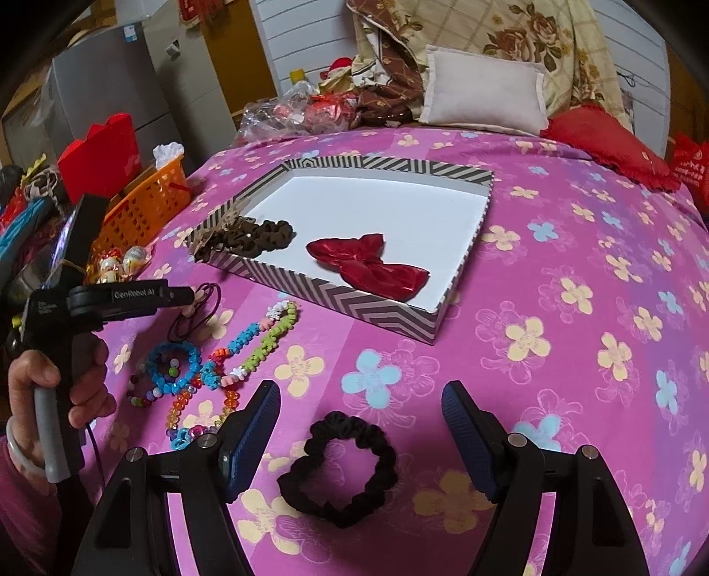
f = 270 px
[request] The black scrunchie located at (339, 473) closer than 9.8cm to the lens? Return a boolean.
[reply] False
[request] I'm trying to tell which is farther from the camera, point (540, 332) or point (454, 160).
[reply] point (454, 160)
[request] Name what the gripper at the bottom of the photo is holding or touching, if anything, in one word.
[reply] Nothing
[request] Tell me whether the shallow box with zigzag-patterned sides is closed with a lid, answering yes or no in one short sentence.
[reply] No, the box is open.
[request] In this picture, how far from the camera is point (531, 112)? Give it in centimeters.
[reply] 51.3
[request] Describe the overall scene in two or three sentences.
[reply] A wide-angle view shows a surface covered in purple fabric with a flower pattern, where hair accessories and colorful beaded jewelry are laid out beside a shallow white box with zigzag-patterned sides. A hand holds a black device on the left, and two dark gripper fingers reach in from the bottom. Pillows, a basket and other household items are in the background.
